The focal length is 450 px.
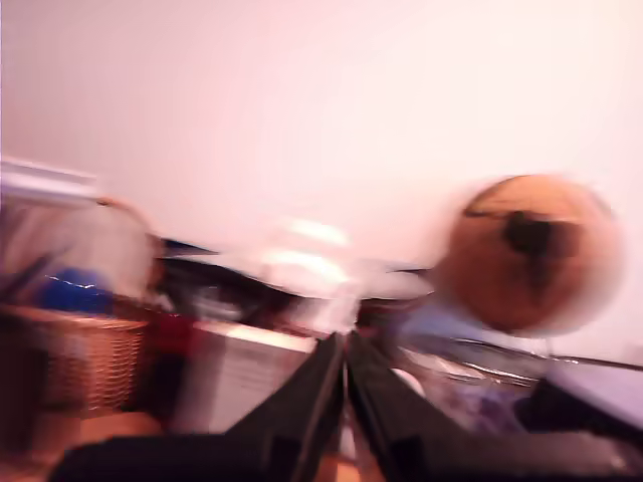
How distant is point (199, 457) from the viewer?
55 millimetres

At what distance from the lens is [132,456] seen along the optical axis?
5.5 centimetres

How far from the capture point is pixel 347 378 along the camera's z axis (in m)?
0.114

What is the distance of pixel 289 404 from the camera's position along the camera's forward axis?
90mm

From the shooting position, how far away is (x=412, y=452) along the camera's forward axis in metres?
0.060

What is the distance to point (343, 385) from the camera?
0.380ft

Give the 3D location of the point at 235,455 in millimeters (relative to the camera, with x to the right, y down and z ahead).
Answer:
(-11, 26, 55)

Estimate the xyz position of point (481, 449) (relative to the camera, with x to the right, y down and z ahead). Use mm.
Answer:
(19, 25, 54)

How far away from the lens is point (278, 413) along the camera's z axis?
8.7cm

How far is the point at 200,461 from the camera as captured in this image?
5.4 cm

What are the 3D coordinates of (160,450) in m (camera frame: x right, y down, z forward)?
(-0.020, 0.026, 0.056)

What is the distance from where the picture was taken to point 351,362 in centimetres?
11.1
